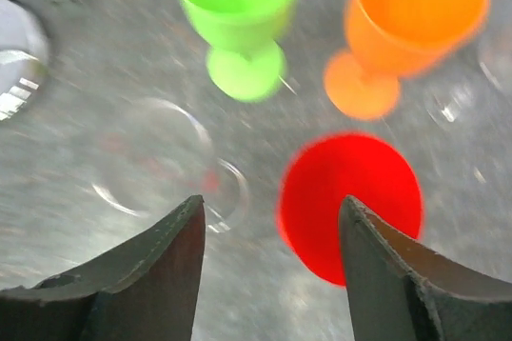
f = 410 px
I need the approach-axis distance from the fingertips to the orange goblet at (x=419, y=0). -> Approx. 19.5 centimeters.
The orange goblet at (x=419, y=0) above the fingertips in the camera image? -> Yes.
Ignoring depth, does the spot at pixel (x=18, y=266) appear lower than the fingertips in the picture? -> Yes.
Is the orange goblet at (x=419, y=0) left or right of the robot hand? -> Right.
